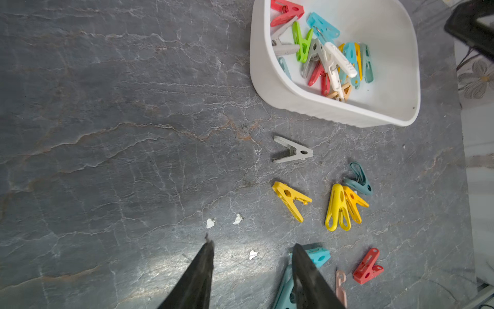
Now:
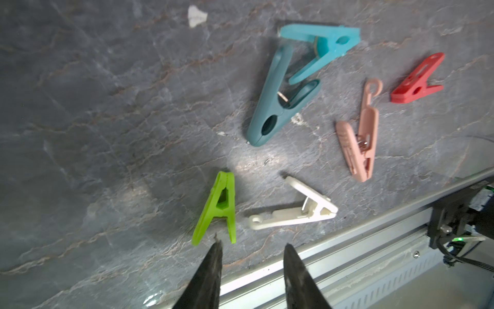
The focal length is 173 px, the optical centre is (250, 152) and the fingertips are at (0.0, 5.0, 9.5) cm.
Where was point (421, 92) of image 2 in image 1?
[370, 276]
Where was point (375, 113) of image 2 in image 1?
[343, 292]
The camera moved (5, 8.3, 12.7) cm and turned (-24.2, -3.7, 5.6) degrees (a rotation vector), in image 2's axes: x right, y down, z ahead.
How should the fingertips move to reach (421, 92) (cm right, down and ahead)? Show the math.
Same point in image 1: (370, 276)
Lens distortion: small, but non-square pixels can throw off triangulation
Estimated depth ≈ 14.9 cm
Right of the camera ≈ 14.8 cm
Down from the camera ≈ -4.9 cm
Offset = (right, down, depth) - fingertips = (14.8, -4.9, 14.9) - (0.0, 5.0, 9.5) = (14.8, -9.9, 5.4) cm
If I closed now, would that point be between the fingertips? no
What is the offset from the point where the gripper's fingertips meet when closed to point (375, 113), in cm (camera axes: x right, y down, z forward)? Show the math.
Same point in image 1: (343, 292)
Lens distortion: small, but non-square pixels can throw off triangulation
Estimated depth ≈ 13.6 cm
Right of the camera ≈ 9.8 cm
Down from the camera ≈ -2.9 cm
Offset = (right, down, depth) - fingertips = (9.8, -2.9, 13.6) - (0.0, 5.0, 9.5) = (9.8, -7.9, 4.1) cm
If I closed now, would that point be between the fingertips? no
